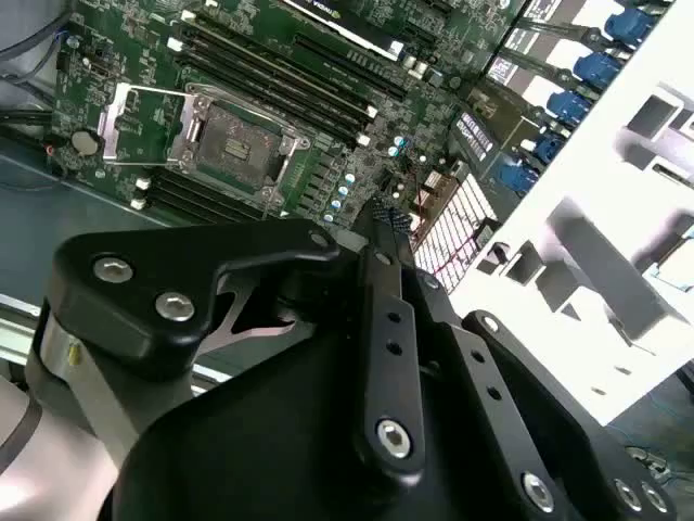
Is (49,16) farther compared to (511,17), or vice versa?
(49,16)

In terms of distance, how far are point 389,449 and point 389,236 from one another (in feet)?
0.302

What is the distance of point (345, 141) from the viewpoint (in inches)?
13.44

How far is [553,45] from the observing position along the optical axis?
30.0cm

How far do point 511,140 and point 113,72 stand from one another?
0.290 metres

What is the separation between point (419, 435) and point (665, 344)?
0.292 metres

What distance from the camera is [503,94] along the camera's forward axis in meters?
0.264

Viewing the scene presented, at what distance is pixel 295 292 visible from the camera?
108mm

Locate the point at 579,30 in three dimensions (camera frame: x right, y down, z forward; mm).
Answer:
(117, -113, 211)

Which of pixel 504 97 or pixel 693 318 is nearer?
pixel 504 97

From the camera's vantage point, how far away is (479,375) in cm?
8.7

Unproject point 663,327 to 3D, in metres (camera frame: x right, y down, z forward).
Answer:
(0.202, 0.044, 0.271)

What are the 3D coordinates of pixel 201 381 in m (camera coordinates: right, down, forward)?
(-0.092, 0.079, 0.275)

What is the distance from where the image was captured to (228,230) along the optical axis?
100 mm

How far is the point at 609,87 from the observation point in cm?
17.5

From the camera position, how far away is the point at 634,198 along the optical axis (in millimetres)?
372

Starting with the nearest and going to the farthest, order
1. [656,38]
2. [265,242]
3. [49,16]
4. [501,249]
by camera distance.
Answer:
[265,242] < [656,38] < [501,249] < [49,16]

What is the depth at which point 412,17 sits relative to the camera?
0.294 meters

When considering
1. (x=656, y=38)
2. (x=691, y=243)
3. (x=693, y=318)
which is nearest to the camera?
(x=656, y=38)

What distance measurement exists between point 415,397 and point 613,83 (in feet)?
0.556

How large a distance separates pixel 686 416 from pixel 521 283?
193.8 centimetres

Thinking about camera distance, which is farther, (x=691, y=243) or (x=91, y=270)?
(x=691, y=243)
